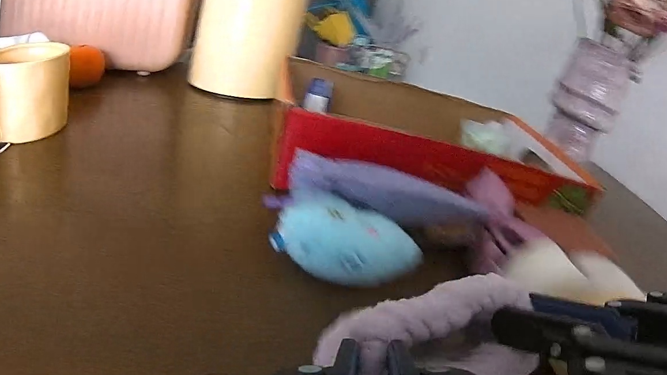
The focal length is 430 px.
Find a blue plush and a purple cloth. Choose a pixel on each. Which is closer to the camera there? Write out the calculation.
Blue plush: at (340, 244), depth ≈ 23.9 cm
Purple cloth: at (400, 197), depth ≈ 28.6 cm
Depths: 23.9 < 28.6
Closer: blue plush
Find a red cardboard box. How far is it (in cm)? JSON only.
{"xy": [394, 112], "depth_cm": 54.7}
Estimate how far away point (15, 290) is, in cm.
17.2
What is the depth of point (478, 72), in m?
1.495
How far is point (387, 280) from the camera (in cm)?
28.3
